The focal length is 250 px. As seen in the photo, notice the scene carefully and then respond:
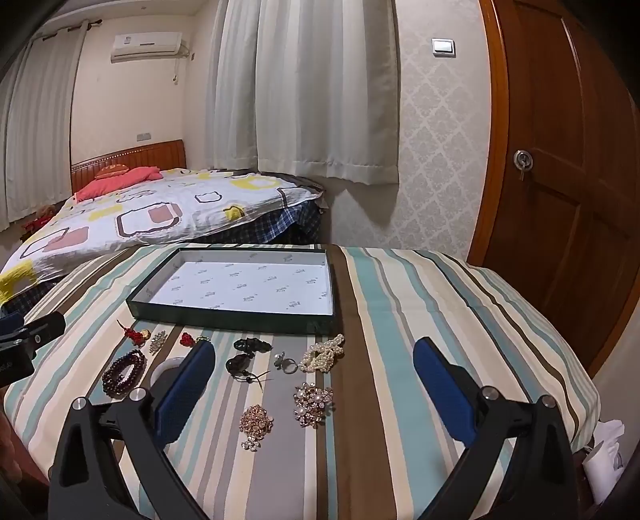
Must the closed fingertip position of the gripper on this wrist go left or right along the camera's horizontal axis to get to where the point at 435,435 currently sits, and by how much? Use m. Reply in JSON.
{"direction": "right", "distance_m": 0.125}

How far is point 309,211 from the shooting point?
3.757 feet

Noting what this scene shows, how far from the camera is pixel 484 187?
643mm

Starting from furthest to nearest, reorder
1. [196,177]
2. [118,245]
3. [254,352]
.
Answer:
[196,177] → [118,245] → [254,352]

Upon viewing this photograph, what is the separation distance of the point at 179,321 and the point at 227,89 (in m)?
1.627

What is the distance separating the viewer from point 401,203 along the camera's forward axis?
2.959 feet

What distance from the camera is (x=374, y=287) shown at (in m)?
0.440

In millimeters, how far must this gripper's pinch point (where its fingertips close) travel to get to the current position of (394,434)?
161

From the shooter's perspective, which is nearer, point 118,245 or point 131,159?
point 118,245

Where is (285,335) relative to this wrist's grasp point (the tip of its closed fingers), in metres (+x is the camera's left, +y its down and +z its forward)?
(0.037, 0.047, 0.198)

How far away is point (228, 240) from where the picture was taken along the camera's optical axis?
917 mm

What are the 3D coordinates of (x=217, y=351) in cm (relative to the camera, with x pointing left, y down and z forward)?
(12.1, 10.0, 28.9)

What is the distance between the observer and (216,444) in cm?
18.0

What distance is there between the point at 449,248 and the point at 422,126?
47.0 centimetres

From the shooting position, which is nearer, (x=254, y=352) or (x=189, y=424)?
(x=189, y=424)

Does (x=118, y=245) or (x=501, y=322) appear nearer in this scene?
(x=501, y=322)

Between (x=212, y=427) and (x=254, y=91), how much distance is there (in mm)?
1588

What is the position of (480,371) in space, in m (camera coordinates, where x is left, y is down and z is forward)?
(-0.228, 0.131, 0.256)

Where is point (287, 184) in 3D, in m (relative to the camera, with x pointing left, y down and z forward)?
(0.118, -0.443, 1.145)

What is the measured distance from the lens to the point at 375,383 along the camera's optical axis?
25.5cm

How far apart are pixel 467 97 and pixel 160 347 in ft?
3.459

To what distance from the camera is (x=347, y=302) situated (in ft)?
1.299

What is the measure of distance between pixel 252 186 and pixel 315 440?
1.080 meters

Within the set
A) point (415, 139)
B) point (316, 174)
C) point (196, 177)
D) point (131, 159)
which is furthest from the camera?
point (131, 159)

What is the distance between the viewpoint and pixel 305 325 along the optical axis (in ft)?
1.048

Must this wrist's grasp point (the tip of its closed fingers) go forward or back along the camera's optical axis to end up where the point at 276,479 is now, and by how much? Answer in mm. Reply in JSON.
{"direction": "forward", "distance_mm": 26}

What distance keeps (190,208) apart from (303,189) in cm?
52.6
